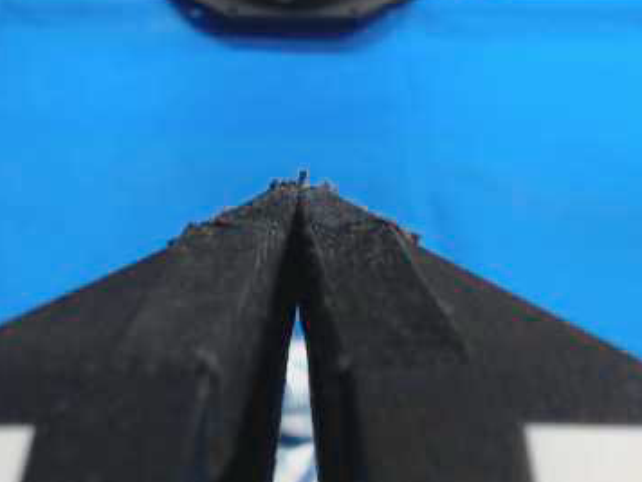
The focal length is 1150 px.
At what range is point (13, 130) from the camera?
2.104ft

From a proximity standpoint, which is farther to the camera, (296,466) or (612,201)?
(612,201)

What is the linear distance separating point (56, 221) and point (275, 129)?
501 mm

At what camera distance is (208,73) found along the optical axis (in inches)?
27.53

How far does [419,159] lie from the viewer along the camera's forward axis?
0.634 meters

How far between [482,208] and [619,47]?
20.9cm

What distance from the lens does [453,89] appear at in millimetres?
695

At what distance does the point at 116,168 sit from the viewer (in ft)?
2.025

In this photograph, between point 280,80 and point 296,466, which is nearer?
point 296,466

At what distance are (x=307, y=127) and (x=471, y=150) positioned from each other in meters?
0.094

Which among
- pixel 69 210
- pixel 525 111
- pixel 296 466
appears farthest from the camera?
pixel 525 111

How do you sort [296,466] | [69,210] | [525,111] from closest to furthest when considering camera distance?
1. [296,466]
2. [69,210]
3. [525,111]

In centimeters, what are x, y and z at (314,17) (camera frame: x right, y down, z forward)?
(-0.4, -14.5, 73.7)

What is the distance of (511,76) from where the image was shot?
2.329 feet

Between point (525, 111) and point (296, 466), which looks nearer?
point (296, 466)

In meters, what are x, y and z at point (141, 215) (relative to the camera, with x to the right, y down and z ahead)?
(-0.092, -0.013, 0.586)

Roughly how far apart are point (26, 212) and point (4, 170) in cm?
4.1

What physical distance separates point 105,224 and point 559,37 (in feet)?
1.118

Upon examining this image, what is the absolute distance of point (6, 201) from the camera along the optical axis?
23.20 inches

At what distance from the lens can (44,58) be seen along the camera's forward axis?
27.82 inches

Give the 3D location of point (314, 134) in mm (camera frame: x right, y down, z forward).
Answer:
(-4, -60, 651)

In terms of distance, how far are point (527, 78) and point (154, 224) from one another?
10.40 inches

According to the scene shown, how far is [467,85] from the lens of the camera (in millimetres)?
698
